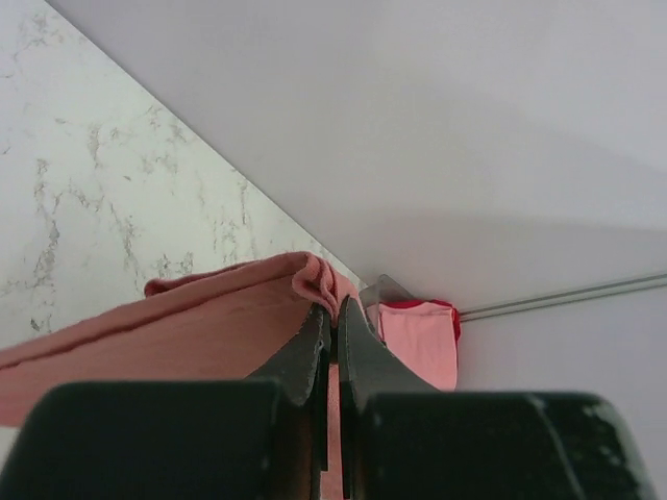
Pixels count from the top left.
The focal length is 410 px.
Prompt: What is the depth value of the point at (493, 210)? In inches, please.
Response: approximately 31.9 inches

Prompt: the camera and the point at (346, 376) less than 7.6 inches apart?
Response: yes

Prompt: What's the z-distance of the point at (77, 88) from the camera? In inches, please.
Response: approximately 23.3 inches

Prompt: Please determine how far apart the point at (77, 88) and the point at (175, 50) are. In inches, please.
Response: approximately 6.0 inches

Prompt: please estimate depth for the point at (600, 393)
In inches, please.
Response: approximately 33.8 inches

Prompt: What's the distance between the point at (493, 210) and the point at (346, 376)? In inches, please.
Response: approximately 31.5 inches

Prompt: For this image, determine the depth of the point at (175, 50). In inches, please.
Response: approximately 24.7 inches

